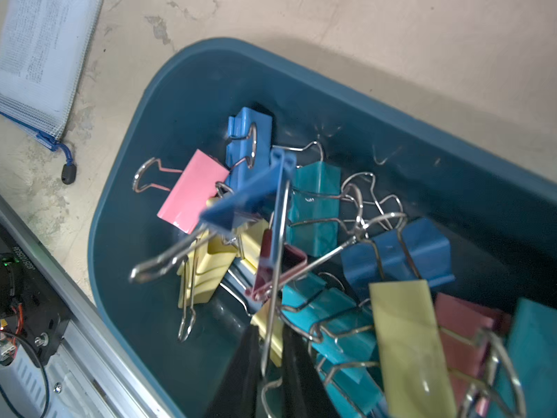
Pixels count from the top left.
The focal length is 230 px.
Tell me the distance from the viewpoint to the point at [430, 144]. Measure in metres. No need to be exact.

approx. 0.08 metres

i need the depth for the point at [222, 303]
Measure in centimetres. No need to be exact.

approx. 18 centimetres

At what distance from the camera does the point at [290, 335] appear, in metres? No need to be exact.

approx. 0.09 metres

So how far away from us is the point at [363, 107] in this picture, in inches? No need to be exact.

approx. 4 inches

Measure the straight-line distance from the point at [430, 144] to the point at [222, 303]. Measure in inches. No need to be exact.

approx. 6 inches

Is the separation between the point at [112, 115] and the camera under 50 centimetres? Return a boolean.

true

